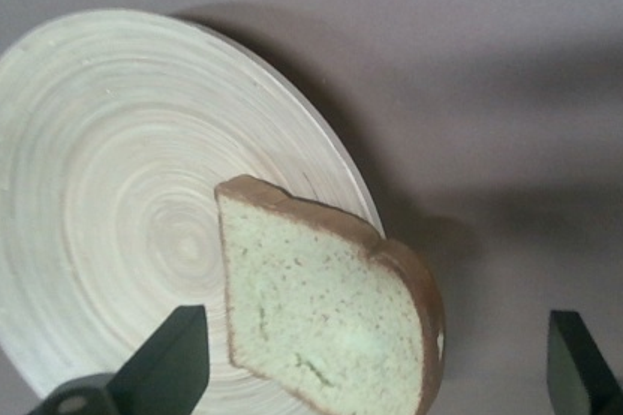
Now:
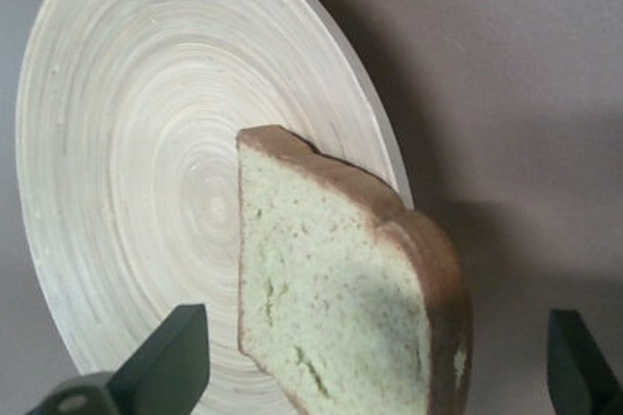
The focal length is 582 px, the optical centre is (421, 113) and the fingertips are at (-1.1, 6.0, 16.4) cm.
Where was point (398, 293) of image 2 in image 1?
[391, 302]
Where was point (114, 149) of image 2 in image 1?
[68, 206]
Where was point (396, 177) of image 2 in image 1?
[371, 214]
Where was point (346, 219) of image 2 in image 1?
[340, 253]
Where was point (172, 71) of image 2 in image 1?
[131, 133]
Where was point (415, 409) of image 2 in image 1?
[412, 380]
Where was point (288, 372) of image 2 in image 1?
[289, 373]
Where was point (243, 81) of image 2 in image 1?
[209, 140]
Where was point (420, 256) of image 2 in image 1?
[407, 274]
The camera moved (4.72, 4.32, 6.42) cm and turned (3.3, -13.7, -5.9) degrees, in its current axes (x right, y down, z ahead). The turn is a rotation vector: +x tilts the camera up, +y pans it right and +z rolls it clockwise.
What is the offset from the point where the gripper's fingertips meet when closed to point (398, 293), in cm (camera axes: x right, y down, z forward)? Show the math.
Match in image 1: (391, 302)
Lens distortion: small
Corrected for the turn = (391, 302) rotated by (-3.3, 13.7, 5.9) degrees = (510, 346)
Shift in x = 510 - 398 = 112 px
Pixels from centre = 510 - 421 = 89 px
Depth = (focal length × move right - pixels from centre × move ahead) / shift = (582 × 4.72 - 89 × 6.42) / 112 = (2747.04 - 571.38) / 112 = 2175.66 / 112 = 19.4 cm
Right of the camera = (x - centre x) × depth / focal length = (398 - 421) × 19.4 / 582 = -0.8 cm
Down from the camera = (y - centre y) × depth / focal length = (293 - 113) × 19.4 / 582 = 6.0 cm
From the fingertips = (right, down, depth) - fingertips = (-0.8, 6.0, 19.4) - (-1.1, 6.0, 16.4) = (0.3, 0.0, 3.0) cm
Would closing now pinch that exact spot? no
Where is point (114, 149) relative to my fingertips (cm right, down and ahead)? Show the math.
Match in image 1: (68, 206)
Lens distortion: small
Corrected for the turn = (68, 206) rotated by (-3.3, 13.7, 5.9) degrees = (227, 202)
Shift in x = 227 - 114 = 113 px
Pixels from centre = 227 - 421 = -194 px
Depth = (focal length × move right - pixels from centre × move ahead) / shift = (582 × 4.72 - (-194) × 6.42) / 113 = (2747.04 - (-1245.48)) / 113 = 3992.52 / 113 = 35.3 cm
Right of the camera ≈ -18.8 cm
Down from the camera ≈ 2.2 cm
From the fingertips = (right, down, depth) - fingertips = (-18.8, 2.2, 35.3) - (-1.1, 6.0, 16.4) = (-17.7, -3.8, 18.9) cm
Would closing now pinch that exact spot? no
